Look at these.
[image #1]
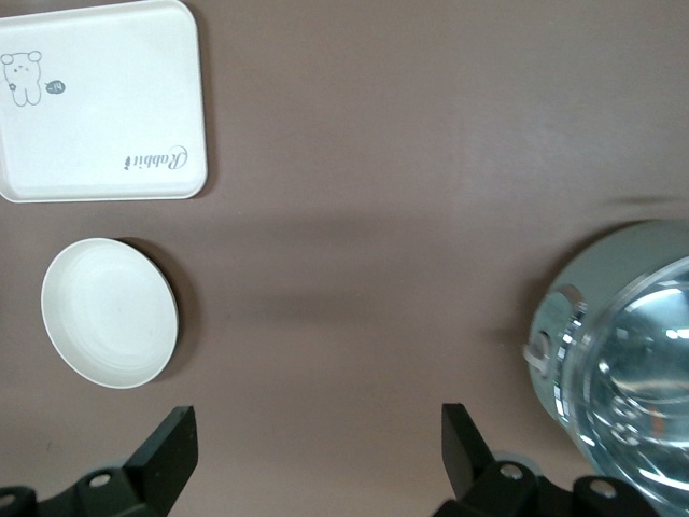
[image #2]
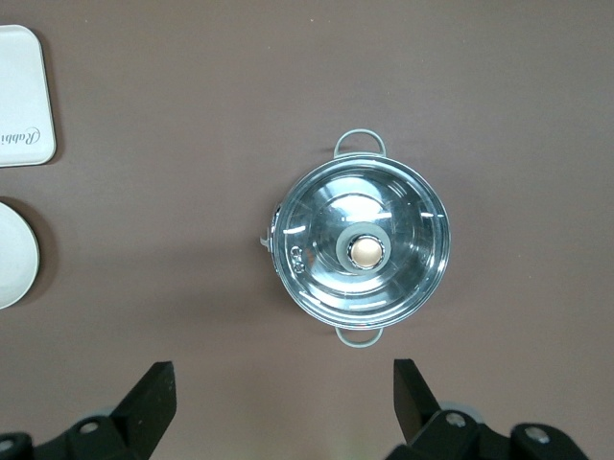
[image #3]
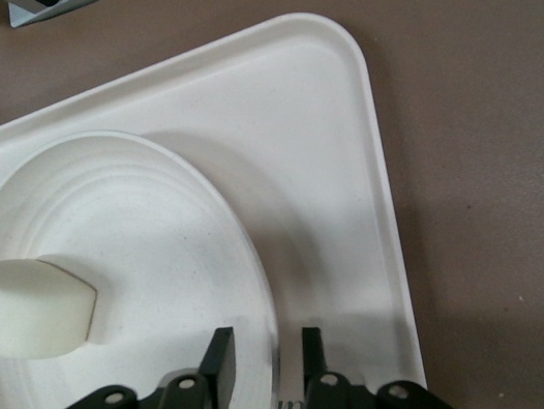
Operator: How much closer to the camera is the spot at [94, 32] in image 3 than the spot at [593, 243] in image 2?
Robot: 15.5 inches.
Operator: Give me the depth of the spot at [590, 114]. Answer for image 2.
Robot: 23.8 inches.
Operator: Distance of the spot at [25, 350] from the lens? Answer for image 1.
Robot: 23.4 inches.
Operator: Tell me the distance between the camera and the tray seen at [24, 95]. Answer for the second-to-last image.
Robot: 24.0 inches.
